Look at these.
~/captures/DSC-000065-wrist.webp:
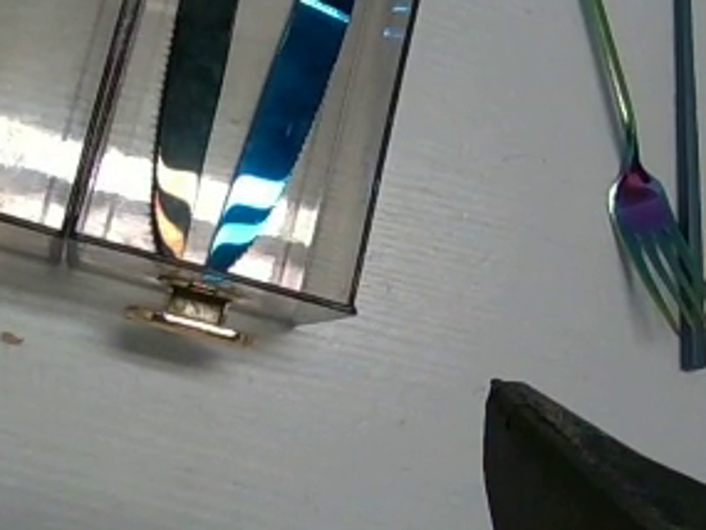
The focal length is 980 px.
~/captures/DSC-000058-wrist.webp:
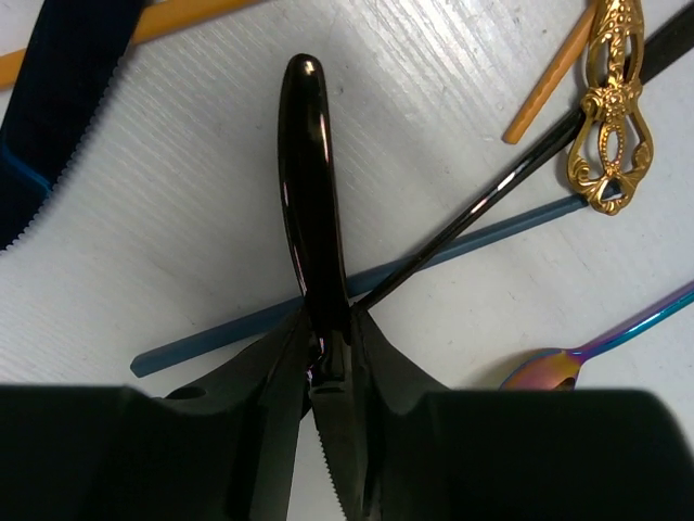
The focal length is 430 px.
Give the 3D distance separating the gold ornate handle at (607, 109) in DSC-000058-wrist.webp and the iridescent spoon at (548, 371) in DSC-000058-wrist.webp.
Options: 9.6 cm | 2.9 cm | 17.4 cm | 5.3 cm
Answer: 9.6 cm
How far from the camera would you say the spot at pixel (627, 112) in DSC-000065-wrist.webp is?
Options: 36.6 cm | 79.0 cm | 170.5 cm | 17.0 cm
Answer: 36.6 cm
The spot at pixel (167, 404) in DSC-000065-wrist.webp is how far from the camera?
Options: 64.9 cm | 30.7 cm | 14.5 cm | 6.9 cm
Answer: 30.7 cm
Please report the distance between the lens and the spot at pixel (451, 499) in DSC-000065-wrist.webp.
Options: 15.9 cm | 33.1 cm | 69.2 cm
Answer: 33.1 cm
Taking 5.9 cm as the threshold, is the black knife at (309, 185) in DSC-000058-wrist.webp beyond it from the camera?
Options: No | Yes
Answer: Yes
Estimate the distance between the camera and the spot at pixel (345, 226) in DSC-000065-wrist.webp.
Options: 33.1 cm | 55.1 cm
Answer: 33.1 cm
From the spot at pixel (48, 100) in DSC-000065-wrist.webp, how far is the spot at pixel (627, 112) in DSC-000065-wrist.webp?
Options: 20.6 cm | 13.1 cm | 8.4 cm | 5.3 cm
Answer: 20.6 cm
